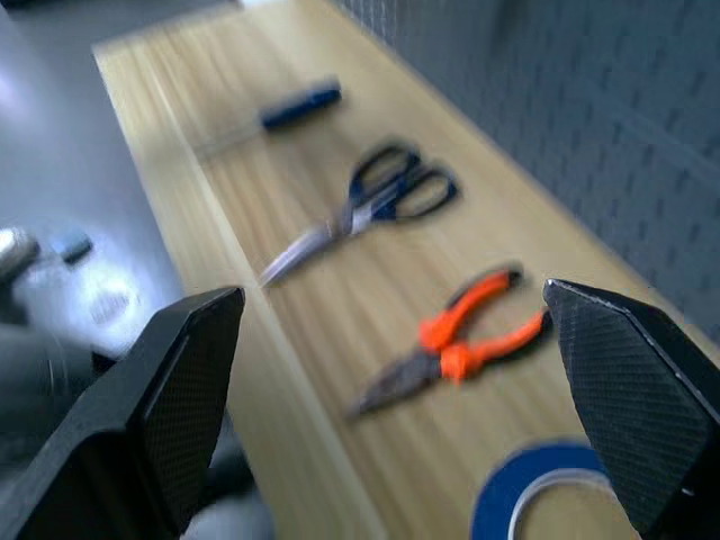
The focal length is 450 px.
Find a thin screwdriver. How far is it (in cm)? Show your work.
Location: (276, 117)
Edge pixels: (196, 152), (340, 88)
Size in pixels = sqrt((340 - 196)**2 + (152 - 88)**2) = 158 px
Actual size ~ 15.5 cm
Distance from the camera = focal length * actual size / size in pixels = 450 * 15.5 / 158 = 44.1 cm
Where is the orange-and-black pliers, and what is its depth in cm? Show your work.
Location: (441, 357)
Edge pixels: (424, 321), (458, 381)
Size in pixels = sqrt((458 - 424)**2 + (381 - 321)**2) = 69 px
Actual size ~ 4.6 cm
Distance from the camera = focal length * actual size / size in pixels = 450 * 4.6 / 69 = 30.0 cm
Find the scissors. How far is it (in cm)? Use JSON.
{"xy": [396, 188], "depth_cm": 37.0}
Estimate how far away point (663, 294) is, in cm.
29.9
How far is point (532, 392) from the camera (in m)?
0.269
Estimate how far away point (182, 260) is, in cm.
34.7
